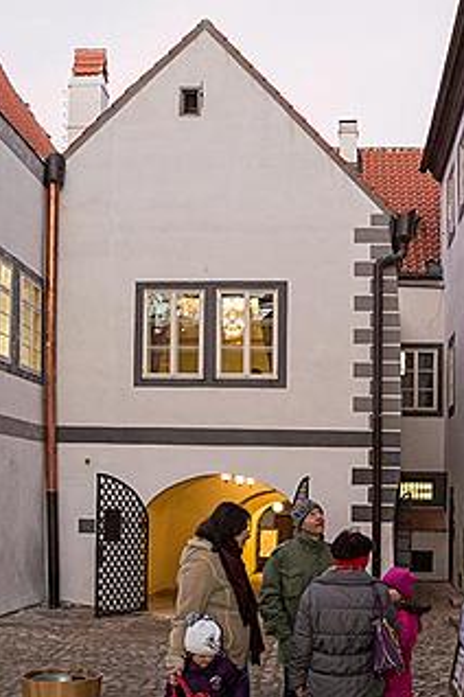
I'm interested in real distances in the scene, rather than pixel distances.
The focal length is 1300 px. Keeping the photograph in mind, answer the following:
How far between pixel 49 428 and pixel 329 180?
5347 millimetres

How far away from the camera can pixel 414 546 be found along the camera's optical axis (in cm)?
2704

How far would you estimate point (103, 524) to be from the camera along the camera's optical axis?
18.0 m

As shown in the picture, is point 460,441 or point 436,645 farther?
point 460,441

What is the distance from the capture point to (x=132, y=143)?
19.1 meters

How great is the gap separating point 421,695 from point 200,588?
172 inches

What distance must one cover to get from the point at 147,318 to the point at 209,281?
1034 mm

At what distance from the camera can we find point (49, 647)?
13808mm

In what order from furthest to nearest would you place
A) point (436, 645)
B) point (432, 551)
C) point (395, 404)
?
point (432, 551) > point (395, 404) > point (436, 645)

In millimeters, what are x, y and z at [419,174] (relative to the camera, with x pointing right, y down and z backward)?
(4756, -4414, -33363)

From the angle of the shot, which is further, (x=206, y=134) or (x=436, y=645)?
(x=206, y=134)

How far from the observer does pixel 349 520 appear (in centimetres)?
1823

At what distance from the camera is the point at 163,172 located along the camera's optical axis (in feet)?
62.4

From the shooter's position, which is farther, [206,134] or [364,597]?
[206,134]

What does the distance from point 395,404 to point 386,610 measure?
37.8 ft

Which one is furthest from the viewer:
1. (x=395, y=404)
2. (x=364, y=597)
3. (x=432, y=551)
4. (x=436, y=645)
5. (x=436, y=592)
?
(x=432, y=551)

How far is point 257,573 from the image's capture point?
25945 millimetres

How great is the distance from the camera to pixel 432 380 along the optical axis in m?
27.7

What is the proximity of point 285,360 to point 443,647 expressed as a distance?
5.56 m

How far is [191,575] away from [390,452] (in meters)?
11.3

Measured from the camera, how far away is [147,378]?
1867 cm

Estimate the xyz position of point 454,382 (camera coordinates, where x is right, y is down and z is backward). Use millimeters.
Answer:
(4370, 670, -25629)

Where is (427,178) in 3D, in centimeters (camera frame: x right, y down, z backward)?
(491, -425, -3292)
